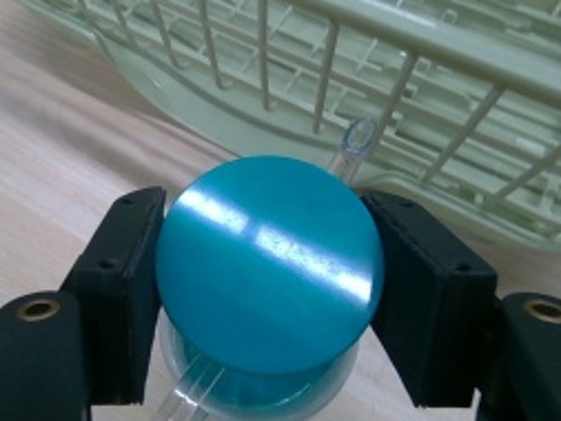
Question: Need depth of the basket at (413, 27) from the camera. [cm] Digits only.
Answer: 15.4

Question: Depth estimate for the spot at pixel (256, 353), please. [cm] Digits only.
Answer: 7.2

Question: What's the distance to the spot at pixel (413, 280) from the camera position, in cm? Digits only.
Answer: 7.7

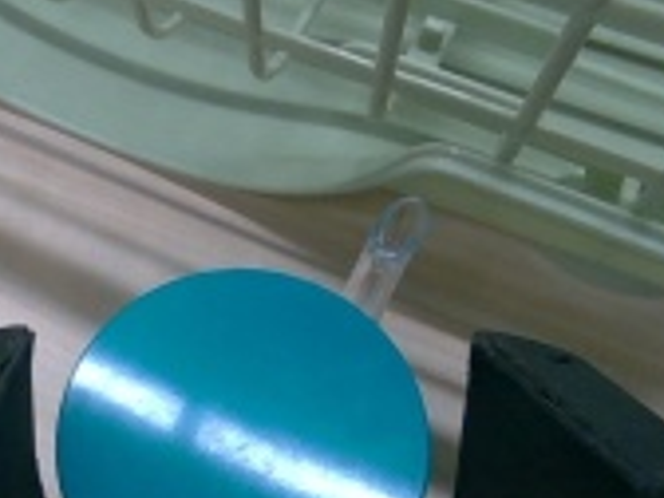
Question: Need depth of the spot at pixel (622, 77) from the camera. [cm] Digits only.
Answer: 24.5

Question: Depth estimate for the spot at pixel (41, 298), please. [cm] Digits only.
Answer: 22.4

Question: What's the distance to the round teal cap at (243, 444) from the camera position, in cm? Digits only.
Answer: 8.5

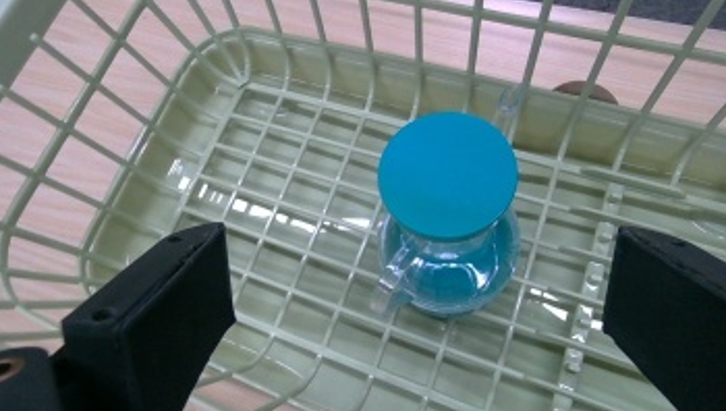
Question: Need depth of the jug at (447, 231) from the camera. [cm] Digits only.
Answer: 13.1

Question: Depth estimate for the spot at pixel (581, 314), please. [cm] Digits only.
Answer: 22.3

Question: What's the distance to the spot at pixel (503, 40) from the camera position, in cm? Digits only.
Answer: 31.7

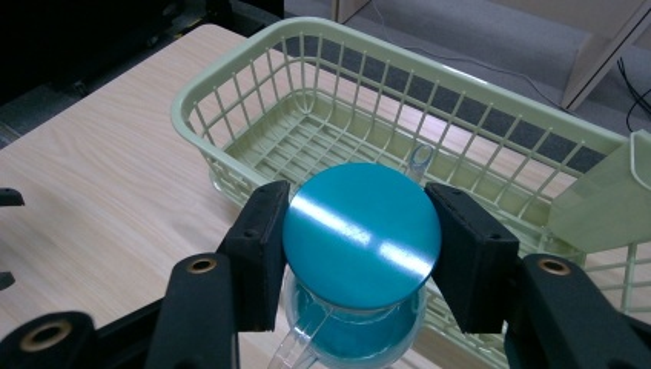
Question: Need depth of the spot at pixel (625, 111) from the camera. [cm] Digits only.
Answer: 147.4

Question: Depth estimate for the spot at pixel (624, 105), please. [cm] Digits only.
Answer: 149.9

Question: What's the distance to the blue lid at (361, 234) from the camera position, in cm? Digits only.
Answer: 8.0

